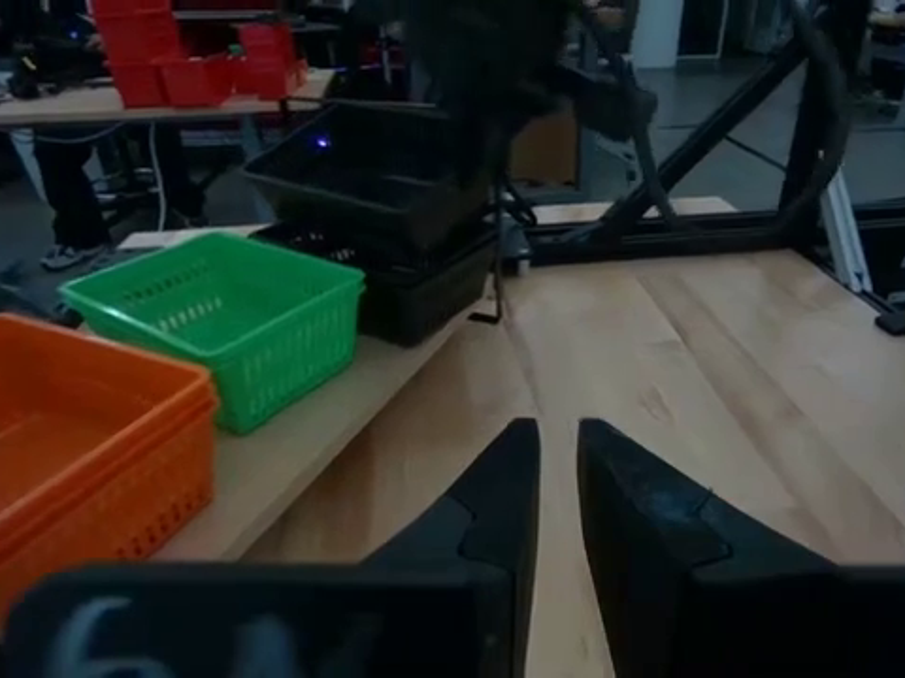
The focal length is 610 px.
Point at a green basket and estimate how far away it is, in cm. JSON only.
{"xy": [229, 302], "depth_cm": 44.5}
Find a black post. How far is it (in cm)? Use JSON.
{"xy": [843, 38], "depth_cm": 57.4}
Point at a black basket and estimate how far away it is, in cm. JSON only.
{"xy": [362, 170], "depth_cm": 48.7}
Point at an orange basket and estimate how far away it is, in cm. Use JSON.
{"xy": [61, 430], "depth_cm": 32.7}
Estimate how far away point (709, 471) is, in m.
0.382
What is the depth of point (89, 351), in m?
0.297
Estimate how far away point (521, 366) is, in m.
0.484
